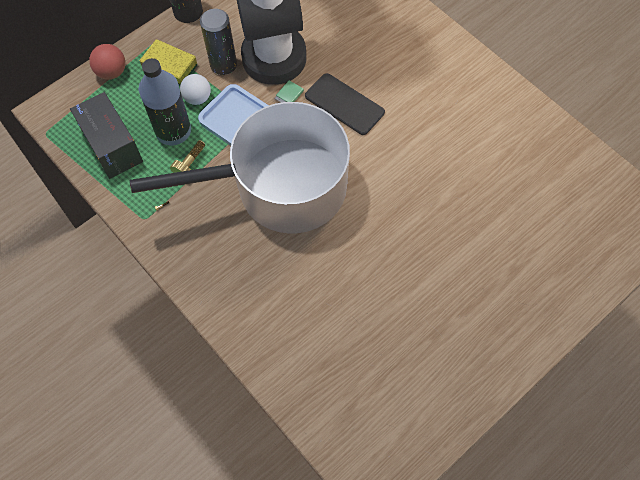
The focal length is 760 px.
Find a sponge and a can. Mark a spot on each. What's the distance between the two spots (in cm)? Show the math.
Sponge: at (171, 59), depth ≈ 147.0 cm
Can: at (218, 41), depth ≈ 139.3 cm
Offset across the image ≈ 10.2 cm
Depth offset = 147.0 − 139.3 = 7.7 cm
Total distance = √(offset across the image² + depth offset²) = √(10.2² + 7.7²) = 12.8 cm
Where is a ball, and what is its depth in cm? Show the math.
Location: (195, 89)
Edge pixels: (182, 83), (208, 96)
Span in the image = √((208 − 182)² + (96 − 83)²) = 29 px
True span ≈ 5.2 cm
Depth = focal length × true span ÷ span in the image = 760 × 5.2 ÷ 29 = 136.3 cm
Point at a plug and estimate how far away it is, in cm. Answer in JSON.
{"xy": [289, 93], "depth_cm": 145.3}
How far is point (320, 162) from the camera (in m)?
1.394
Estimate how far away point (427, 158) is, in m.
1.399
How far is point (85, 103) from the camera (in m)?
1.375
